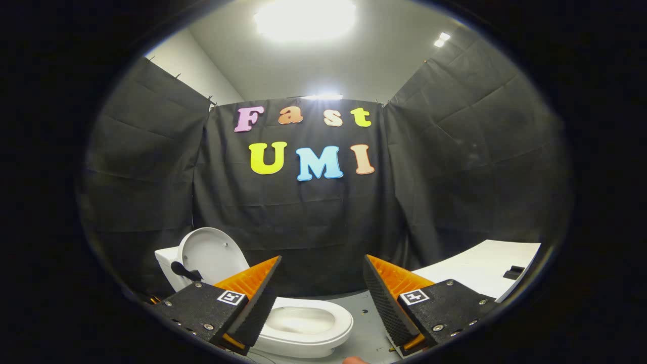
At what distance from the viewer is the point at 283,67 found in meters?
1.903

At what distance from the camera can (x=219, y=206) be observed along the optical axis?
1.089 m

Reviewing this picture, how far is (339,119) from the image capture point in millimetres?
1519

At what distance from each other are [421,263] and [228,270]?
109.0cm

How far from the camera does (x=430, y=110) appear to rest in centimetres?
90.1

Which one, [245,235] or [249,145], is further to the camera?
[249,145]

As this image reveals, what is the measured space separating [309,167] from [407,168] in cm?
77.9

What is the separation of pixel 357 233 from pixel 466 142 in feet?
3.470

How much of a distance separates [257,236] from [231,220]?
25.1cm

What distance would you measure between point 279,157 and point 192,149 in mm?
829

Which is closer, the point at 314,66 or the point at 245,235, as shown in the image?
the point at 245,235

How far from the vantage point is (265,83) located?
7.317ft

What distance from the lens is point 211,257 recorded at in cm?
42.7

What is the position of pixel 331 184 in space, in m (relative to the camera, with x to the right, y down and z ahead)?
(0.022, -0.036, 1.305)

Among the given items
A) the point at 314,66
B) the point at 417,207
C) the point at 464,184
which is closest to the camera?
the point at 464,184

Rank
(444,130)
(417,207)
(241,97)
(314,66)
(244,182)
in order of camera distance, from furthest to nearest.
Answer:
(241,97), (314,66), (244,182), (417,207), (444,130)

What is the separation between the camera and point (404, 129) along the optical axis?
121.4cm

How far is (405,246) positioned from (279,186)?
1091mm

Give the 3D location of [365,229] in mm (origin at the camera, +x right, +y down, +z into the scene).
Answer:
(283, 364, 1243)

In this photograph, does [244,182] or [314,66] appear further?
[314,66]

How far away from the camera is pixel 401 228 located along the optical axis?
1188 mm

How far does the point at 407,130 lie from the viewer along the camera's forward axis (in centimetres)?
117.5

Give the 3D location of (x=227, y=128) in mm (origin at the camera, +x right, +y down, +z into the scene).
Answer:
(-980, -664, 1277)
